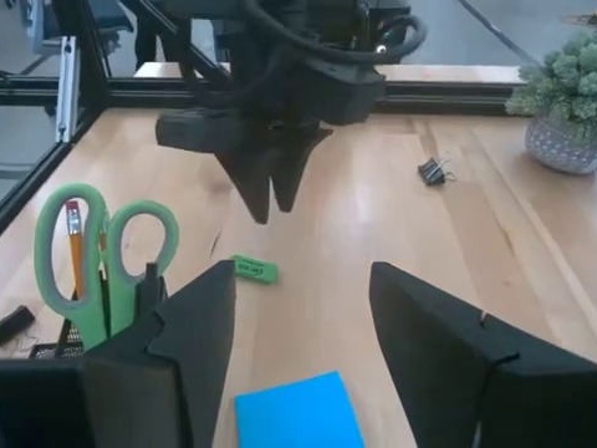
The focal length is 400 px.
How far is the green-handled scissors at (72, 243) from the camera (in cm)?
21.7
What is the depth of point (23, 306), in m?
0.33
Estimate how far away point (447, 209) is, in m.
0.43
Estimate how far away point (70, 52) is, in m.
0.57
